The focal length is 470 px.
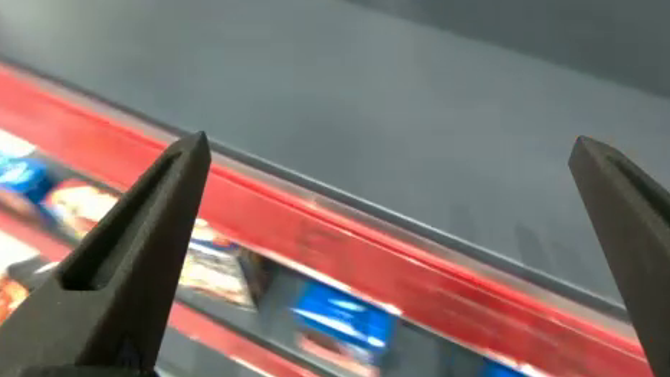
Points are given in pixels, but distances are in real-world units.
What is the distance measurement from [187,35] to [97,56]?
5.5 cm

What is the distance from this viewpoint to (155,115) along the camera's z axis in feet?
0.89

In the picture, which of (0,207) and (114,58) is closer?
(114,58)

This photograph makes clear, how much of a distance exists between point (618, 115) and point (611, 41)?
0.07 metres

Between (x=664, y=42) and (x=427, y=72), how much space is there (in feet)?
0.57

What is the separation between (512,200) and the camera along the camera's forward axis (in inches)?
9.58

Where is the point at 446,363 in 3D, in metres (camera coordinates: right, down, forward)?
(0.132, 0.206, 0.565)

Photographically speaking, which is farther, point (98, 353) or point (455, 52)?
point (455, 52)

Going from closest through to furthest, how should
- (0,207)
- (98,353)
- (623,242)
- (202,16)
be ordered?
(98,353) < (623,242) < (202,16) < (0,207)

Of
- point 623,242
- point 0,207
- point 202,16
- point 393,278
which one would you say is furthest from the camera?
point 0,207

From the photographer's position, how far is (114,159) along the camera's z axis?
0.947 feet

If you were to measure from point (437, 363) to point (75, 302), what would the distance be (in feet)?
1.80

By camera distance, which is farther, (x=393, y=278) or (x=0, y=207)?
(x=0, y=207)

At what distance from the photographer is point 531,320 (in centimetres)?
22.4

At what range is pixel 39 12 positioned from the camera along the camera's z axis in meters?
0.32

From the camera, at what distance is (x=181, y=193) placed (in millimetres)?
106

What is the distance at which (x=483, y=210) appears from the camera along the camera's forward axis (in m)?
0.24

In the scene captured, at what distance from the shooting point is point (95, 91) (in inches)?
11.02

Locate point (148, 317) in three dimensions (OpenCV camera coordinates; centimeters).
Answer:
(-3.4, 2.3, 9.0)

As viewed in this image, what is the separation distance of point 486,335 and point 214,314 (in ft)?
1.45

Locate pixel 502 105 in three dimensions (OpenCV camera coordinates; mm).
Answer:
(100, -50, 278)

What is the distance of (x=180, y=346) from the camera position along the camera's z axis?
3.020 feet

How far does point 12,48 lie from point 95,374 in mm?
309
